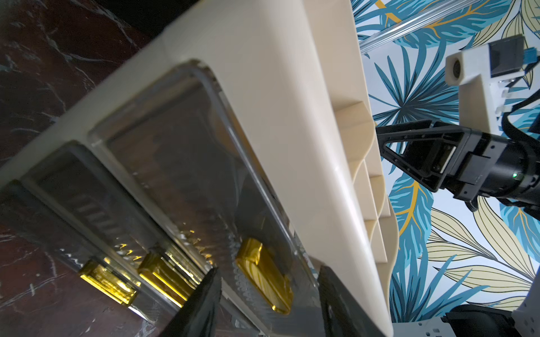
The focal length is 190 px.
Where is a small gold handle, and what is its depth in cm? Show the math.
Position in the image: (256, 263)
Opposite edges: (254, 285), (277, 268)
Apparent size = √((277 - 254)² + (285 - 268)²) = 29 px
True size ≈ 1.5 cm
Distance from the camera = focal length · true size / apparent size = 190 · 1.5 / 29 = 9.8 cm
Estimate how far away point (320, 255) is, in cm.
9.0
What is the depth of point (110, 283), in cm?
15.2
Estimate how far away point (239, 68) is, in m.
0.051
